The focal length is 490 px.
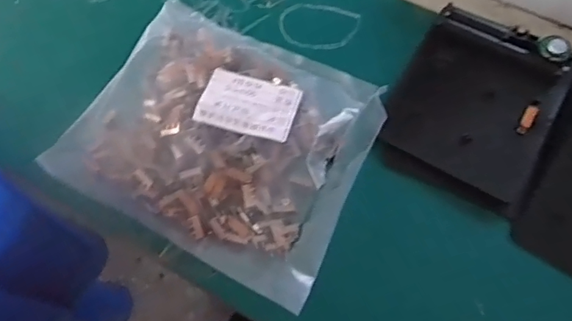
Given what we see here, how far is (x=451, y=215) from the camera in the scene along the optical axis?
1.172ft

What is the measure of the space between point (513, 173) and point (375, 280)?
0.412ft

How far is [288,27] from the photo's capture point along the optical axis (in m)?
0.42

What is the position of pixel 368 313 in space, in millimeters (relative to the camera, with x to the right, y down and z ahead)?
(54, 102, 337)

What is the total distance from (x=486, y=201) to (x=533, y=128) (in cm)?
6.6

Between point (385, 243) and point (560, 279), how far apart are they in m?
0.12

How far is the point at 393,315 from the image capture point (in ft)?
1.11

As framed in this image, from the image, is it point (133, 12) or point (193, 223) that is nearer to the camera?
point (193, 223)

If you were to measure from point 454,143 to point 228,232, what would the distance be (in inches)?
6.95

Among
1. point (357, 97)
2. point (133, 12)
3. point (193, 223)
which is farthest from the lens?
point (133, 12)

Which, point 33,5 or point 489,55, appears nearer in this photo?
point 489,55

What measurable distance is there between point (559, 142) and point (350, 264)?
0.584 feet

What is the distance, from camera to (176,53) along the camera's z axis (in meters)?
0.40

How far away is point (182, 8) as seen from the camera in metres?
0.41

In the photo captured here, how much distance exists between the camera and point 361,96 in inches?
14.75

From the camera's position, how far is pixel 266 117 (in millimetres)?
345

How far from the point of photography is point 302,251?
0.34 m

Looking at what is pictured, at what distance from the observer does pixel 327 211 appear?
35.4 centimetres

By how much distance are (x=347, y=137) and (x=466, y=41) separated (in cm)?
12.3

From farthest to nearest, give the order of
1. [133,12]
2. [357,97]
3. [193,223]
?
[133,12] → [357,97] → [193,223]

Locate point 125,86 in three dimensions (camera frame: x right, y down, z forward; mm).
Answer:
(-124, -58, 370)

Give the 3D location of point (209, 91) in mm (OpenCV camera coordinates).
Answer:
(-56, -51, 352)

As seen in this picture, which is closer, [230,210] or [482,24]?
[230,210]
